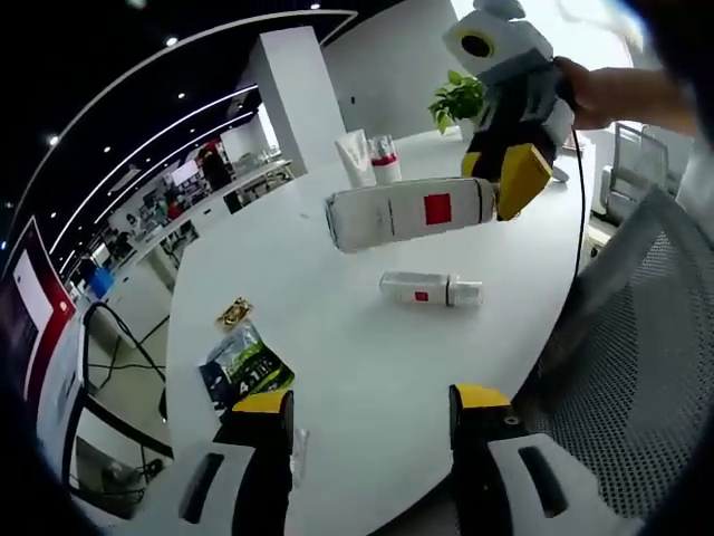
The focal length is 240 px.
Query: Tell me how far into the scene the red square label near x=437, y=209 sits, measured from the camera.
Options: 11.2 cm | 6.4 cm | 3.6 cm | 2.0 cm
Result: 11.2 cm
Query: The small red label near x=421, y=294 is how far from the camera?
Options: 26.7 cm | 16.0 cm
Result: 26.7 cm
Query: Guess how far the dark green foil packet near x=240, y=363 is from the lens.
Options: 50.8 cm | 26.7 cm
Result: 26.7 cm
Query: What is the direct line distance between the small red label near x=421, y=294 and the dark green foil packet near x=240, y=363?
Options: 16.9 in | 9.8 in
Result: 9.8 in
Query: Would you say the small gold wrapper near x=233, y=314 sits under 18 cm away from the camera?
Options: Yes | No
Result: No
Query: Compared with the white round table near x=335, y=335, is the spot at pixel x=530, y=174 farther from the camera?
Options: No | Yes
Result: No
